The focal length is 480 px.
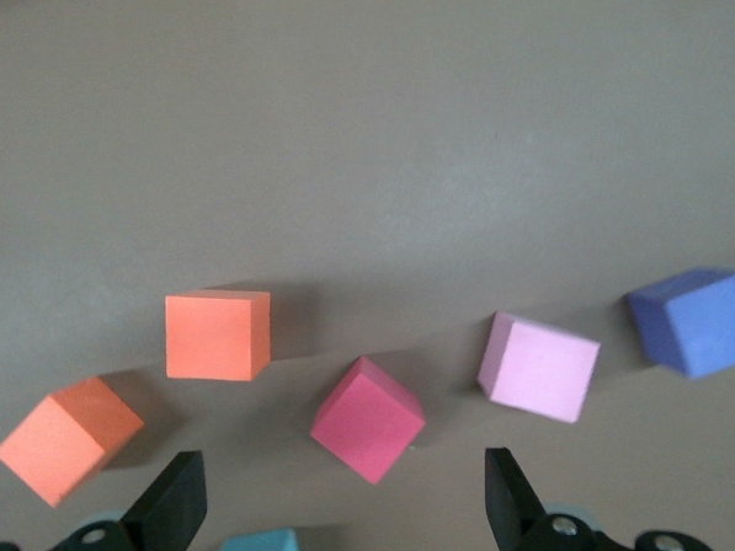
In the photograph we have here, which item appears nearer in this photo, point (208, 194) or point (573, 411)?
point (573, 411)

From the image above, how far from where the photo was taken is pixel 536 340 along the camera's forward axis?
0.330m

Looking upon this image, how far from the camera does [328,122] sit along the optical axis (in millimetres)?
386

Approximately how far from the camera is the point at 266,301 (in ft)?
1.256

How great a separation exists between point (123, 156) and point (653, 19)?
1.438 ft

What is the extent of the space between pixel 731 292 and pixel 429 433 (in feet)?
0.804

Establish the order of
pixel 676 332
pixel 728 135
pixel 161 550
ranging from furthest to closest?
pixel 728 135
pixel 676 332
pixel 161 550

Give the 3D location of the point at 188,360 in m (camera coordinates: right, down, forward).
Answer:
(-0.129, 0.062, 0.344)

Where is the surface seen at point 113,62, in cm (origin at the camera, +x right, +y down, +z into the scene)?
(-20.7, -17.4, 39.2)

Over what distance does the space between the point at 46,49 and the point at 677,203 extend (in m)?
0.528

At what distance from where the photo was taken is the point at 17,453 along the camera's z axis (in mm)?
355

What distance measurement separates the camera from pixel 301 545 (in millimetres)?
407

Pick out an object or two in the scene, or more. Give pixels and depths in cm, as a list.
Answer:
- purple block (542, 368): 33.1 cm
- red block (366, 420): 33.9 cm

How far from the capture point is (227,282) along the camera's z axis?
39.8 centimetres

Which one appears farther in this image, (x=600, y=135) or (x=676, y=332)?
(x=600, y=135)

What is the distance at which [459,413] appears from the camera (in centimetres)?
39.4

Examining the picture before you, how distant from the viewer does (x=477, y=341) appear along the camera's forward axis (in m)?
0.390

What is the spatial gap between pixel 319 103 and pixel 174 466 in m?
0.315
